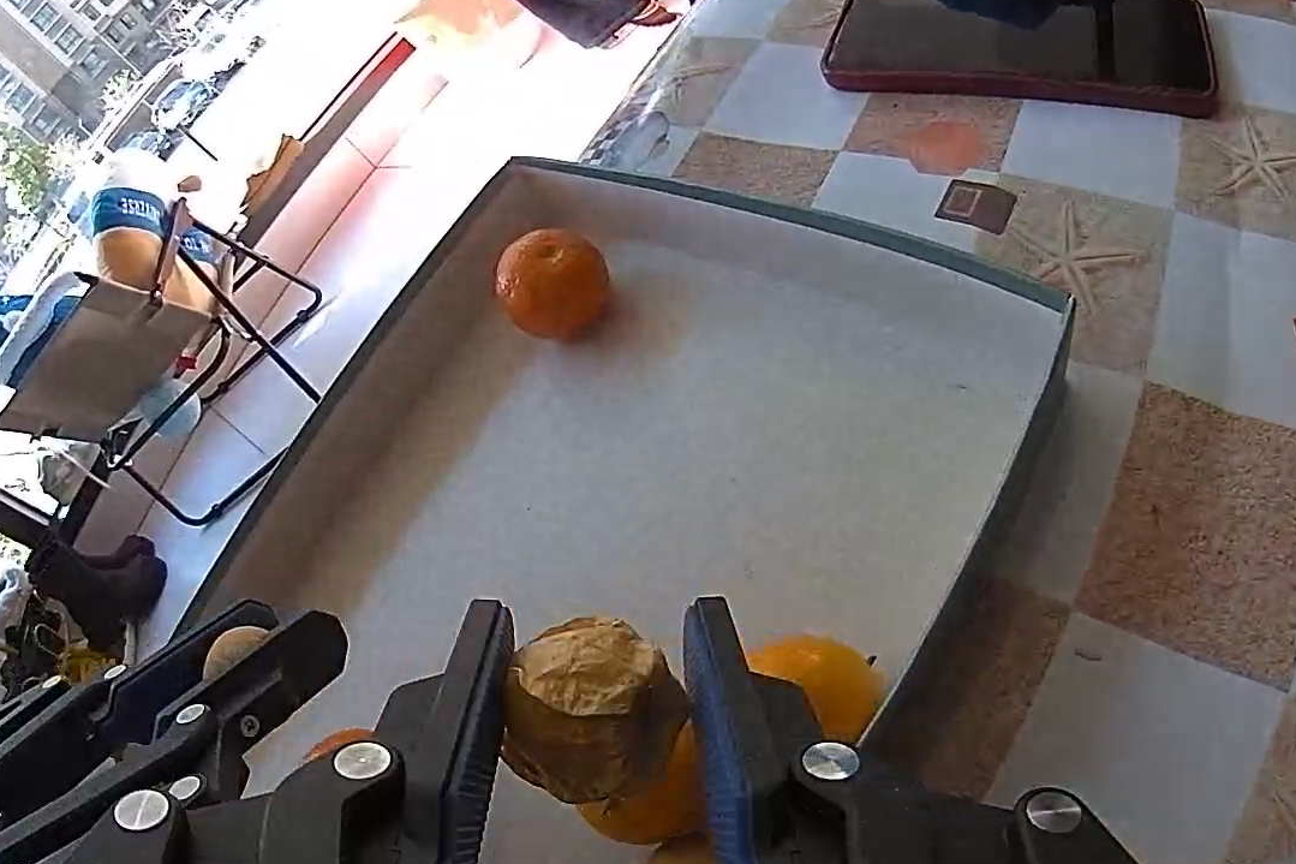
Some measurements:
Drawing a vertical divider line midway between the orange at column 554, row 282 and the phone, which side of it is the orange at column 554, row 282 on, left or right?
left
Imagine showing someone this image flipped left-to-right; which object would they see farther right, the phone or the orange at column 554, row 282?
the orange
